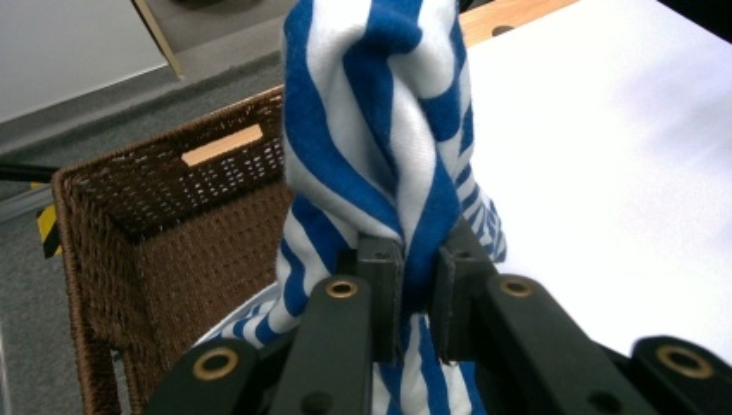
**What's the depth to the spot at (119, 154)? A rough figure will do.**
0.32 m

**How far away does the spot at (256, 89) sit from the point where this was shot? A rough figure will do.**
1.39 m

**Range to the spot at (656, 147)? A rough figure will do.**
0.47 m

